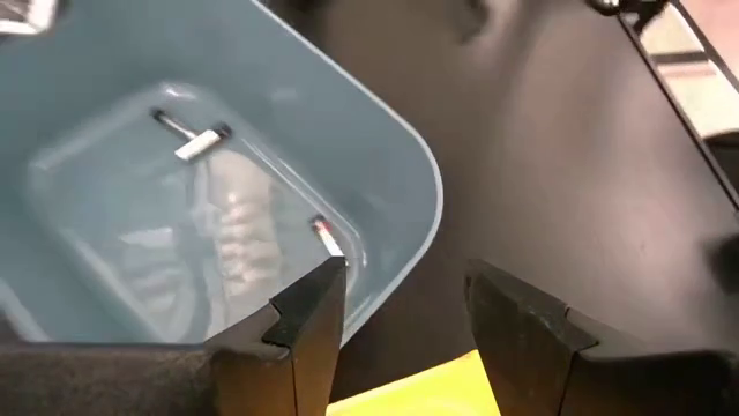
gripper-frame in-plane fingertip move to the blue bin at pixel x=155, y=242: 16 centimeters to the left and 5 centimeters down
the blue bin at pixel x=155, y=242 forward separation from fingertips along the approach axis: 14 centimeters
